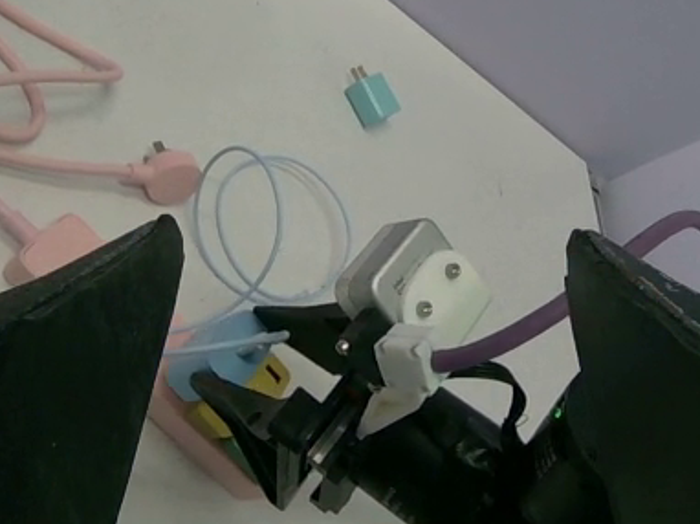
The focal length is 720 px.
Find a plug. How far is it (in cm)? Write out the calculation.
Pixel: (372, 98)
Opposite edges: (350, 104), (389, 84)
Apparent size = sqrt((389 - 350)^2 + (104 - 84)^2) = 44 px
Actual size: about 4.3 cm
Depth = focal length * actual size / apparent size = 720 * 4.3 / 44 = 70.4 cm
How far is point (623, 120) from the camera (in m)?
1.00
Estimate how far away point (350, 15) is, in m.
0.75
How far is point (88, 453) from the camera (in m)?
0.11
